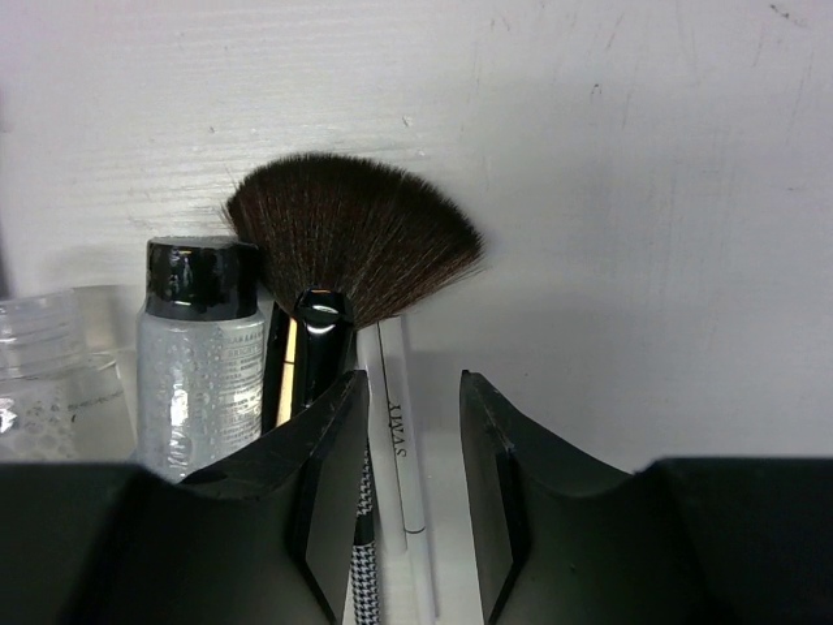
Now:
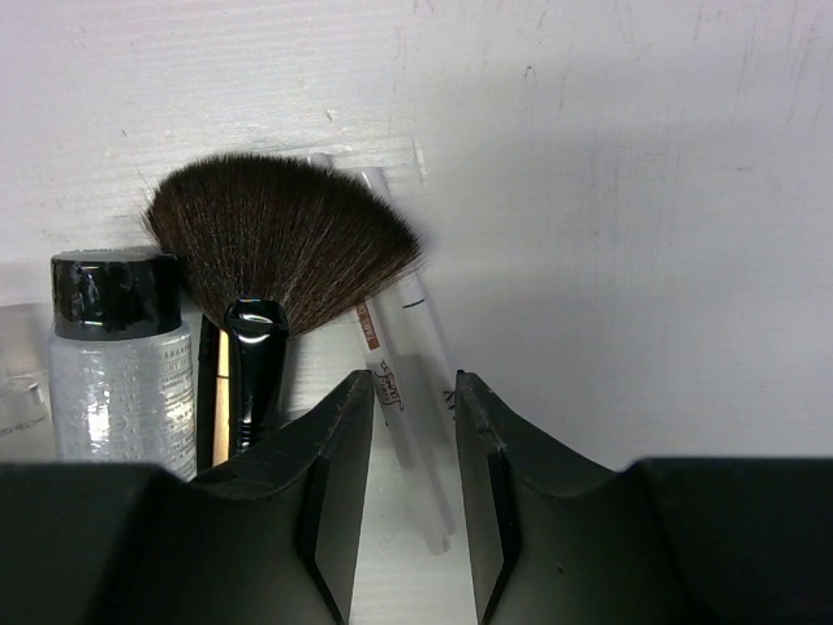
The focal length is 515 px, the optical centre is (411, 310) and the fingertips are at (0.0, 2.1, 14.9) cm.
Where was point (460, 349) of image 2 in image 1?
[514, 349]
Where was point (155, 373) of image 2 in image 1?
[235, 354]
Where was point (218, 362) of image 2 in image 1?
[286, 348]
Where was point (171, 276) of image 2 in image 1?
[253, 264]
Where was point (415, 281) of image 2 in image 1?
[477, 282]
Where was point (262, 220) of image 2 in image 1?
[336, 216]
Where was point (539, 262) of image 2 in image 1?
[595, 269]
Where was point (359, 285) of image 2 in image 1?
[422, 282]
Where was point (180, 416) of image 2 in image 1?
[253, 396]
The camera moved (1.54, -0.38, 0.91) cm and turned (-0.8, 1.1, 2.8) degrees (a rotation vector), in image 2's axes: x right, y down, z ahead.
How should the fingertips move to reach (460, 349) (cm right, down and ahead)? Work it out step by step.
Match in image 1: (514, 349)
Lens distortion: small
Without the rotation = (514, 349) rotated by (0.8, -1.1, -2.8) degrees = (505, 337)
Shift in x = 505 − 460 = 45 px
Pixels from centre = 505 − 411 = 94 px
Depth = (focal length × move right − pixels from centre × move ahead) / shift = (515 × 1.54 − 94 × 0.91) / 45 = (793.1 − 85.54) / 45 = 707.56 / 45 = 15.7 cm
Right of the camera = (x − centre x) × depth / focal length = (460 − 411) × 15.7 / 515 = 1.5 cm
Down from the camera = (y − centre y) × depth / focal length = (349 − 310) × 15.7 / 515 = 1.2 cm
Offset = (right, down, depth) − fingertips = (1.5, 1.2, 15.7) − (0.0, 2.1, 14.9) = (1.5, -0.9, 0.8) cm
Would the fingertips close on that exact spot? maybe
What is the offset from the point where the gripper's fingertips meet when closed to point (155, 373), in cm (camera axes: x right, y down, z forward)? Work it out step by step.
Match in image 1: (235, 354)
Lens distortion: small
Without the rotation = (235, 354) rotated by (0.8, -1.1, -2.8) degrees = (226, 356)
Shift in x = 226 − 155 = 71 px
Pixels from centre = 226 − 411 = -185 px
Depth = (focal length × move right − pixels from centre × move ahead) / shift = (515 × 1.54 − (-185) × 0.91) / 71 = (793.1 − (-168.35)) / 71 = 961.45 / 71 = 13.5 cm
Right of the camera = (x − centre x) × depth / focal length = (155 − 411) × 13.5 / 515 = -6.7 cm
Down from the camera = (y − centre y) × depth / focal length = (373 − 310) × 13.5 / 515 = 1.7 cm
Offset = (right, down, depth) − fingertips = (-6.7, 1.7, 13.5) − (0.0, 2.1, 14.9) = (-6.7, -0.4, -1.4) cm
Would the fingertips close on that exact spot? no
